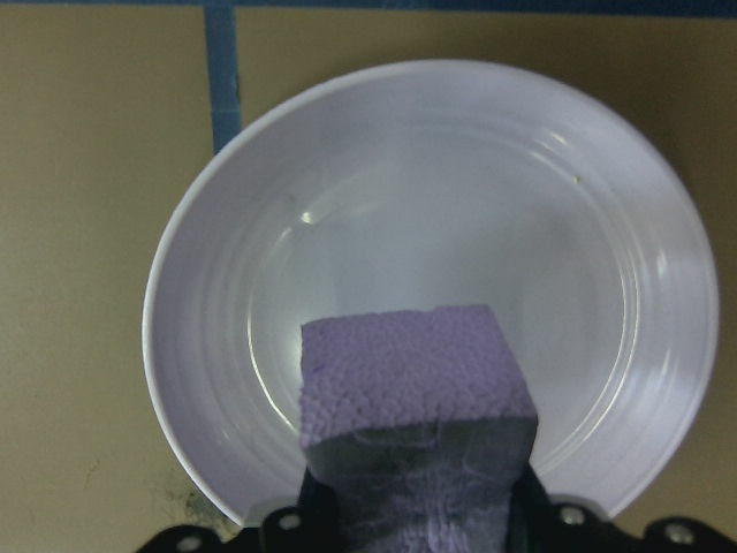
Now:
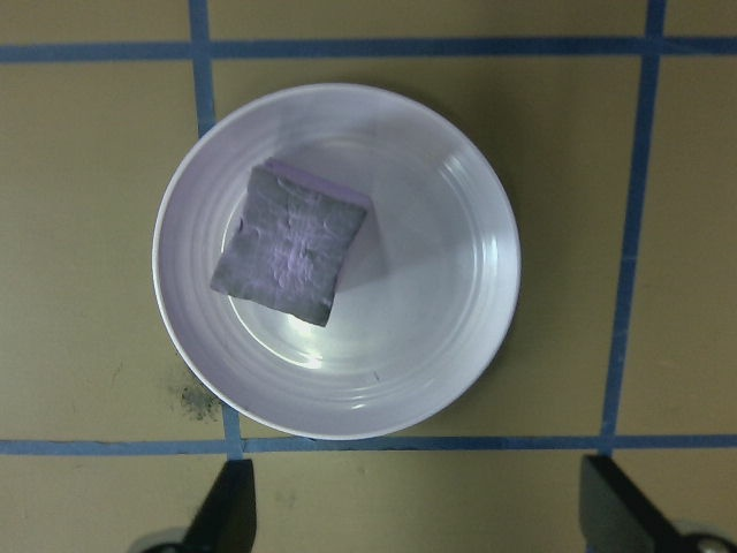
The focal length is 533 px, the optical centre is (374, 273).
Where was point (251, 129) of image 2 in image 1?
[303, 131]
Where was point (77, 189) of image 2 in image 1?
[17, 216]
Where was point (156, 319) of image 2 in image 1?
[147, 404]
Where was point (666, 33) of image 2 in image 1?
out of view
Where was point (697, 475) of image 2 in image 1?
out of view
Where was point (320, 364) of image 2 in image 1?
hidden
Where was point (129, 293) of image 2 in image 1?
[106, 368]
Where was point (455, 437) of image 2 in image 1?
out of view
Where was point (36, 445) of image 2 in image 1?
out of view
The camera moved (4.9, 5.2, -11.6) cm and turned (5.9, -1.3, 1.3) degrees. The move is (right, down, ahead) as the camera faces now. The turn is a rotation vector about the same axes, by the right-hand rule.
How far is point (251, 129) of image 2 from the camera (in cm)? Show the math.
In image 1: (303, 131)
Lens distortion: small
With the camera's turn undone = (303, 131) rotated by (-5.9, 1.3, -1.3) degrees = (314, 190)
Parallax in x = 314 - 251 = 63 px
Pixels from centre = 314 - 374 = -60 px
Depth = (focal length * move right - pixels from centre * move ahead) / parallax = (533 * 4.9 - (-60) * (-11.6)) / 63 = (2611.7 - 696) / 63 = 1915.7 / 63 = 30.4 cm
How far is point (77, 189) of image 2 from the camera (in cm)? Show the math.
In image 1: (17, 216)
Lens distortion: small
With the camera's turn undone = (17, 216) rotated by (-5.9, 1.3, -1.3) degrees = (35, 279)
Parallax in y = 279 - 189 = 90 px
Pixels from centre = 279 - 273 = 6 px
Depth = (focal length * move down - pixels from centre * move ahead) / parallax = (533 * 5.2 - 6 * (-11.6)) / 90 = (2771.6 - (-69.6)) / 90 = 2841.2 / 90 = 31.6 cm
